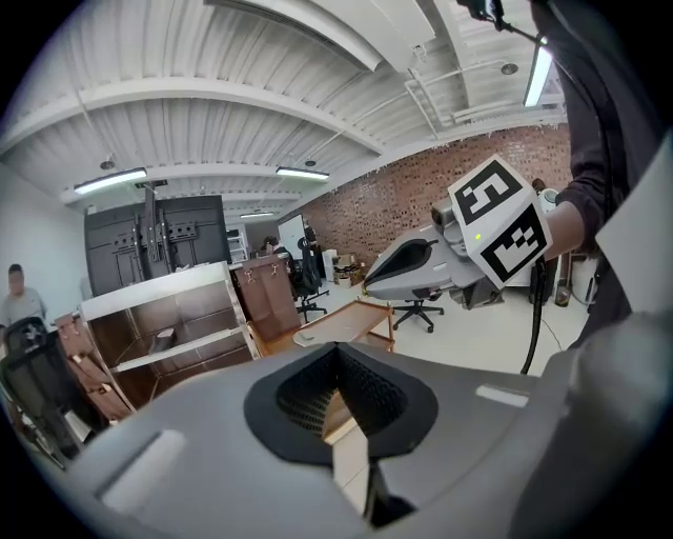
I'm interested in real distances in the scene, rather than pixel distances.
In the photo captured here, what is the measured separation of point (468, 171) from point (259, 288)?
3295mm

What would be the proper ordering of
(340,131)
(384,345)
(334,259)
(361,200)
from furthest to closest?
(334,259)
(361,200)
(340,131)
(384,345)

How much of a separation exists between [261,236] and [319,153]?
3.573 meters

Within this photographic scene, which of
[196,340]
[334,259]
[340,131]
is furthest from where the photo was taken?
[334,259]

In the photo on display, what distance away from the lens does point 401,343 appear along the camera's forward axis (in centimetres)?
144.2

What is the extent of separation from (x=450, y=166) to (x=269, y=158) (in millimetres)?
3342

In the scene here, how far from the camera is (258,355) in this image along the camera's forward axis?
26.16 inches

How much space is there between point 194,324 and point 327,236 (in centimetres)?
405.8

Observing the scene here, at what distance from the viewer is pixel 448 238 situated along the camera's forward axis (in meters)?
0.136

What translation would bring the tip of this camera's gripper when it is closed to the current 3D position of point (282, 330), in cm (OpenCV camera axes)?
(-29.9, 28.0, 67.8)

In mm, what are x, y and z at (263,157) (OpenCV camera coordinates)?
(-1413, -2114, 2530)

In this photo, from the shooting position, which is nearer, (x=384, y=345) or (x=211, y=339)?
(x=211, y=339)

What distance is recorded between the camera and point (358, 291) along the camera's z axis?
3.247m

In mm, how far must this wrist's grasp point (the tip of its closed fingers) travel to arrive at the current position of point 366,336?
975

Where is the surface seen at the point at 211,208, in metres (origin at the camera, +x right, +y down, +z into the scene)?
(-1.040, -0.487, 1.076)

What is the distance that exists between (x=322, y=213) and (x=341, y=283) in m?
2.189

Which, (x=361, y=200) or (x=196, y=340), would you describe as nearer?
(x=196, y=340)

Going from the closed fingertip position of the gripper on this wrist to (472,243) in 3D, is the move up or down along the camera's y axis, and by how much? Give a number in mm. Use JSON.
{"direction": "up", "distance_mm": 70}

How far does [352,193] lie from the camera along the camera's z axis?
362.7cm

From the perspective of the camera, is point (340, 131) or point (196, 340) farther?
point (340, 131)

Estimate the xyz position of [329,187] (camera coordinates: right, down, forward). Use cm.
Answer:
(-20.5, -218.4, 408.5)

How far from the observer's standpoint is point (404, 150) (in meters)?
2.553

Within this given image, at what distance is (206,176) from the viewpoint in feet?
8.134

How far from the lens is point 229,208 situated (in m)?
4.478

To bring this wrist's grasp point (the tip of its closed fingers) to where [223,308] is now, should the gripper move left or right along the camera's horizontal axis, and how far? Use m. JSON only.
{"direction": "left", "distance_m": 0.760}

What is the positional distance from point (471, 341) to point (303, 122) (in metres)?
3.467

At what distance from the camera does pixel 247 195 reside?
13.022ft
